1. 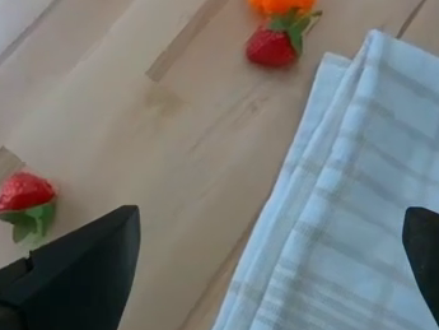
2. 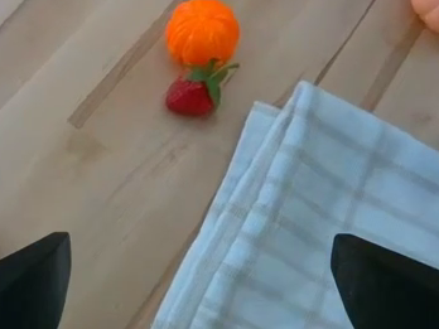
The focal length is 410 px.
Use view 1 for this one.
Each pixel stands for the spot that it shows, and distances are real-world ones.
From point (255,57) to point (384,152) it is 10.6 cm.
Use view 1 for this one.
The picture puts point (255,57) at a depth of 27.8 cm.
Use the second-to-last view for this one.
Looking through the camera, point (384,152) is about 23.4 cm away.
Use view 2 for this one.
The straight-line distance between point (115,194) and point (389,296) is 20.9 cm.
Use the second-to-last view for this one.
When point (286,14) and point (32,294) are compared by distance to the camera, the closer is point (32,294).
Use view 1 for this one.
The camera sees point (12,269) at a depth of 7.2 cm.
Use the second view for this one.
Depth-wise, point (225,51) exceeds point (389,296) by 20.2 cm.
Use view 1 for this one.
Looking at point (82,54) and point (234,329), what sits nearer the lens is point (234,329).
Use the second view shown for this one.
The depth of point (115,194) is 26.8 cm.
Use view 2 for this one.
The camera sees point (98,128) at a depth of 28.3 cm.
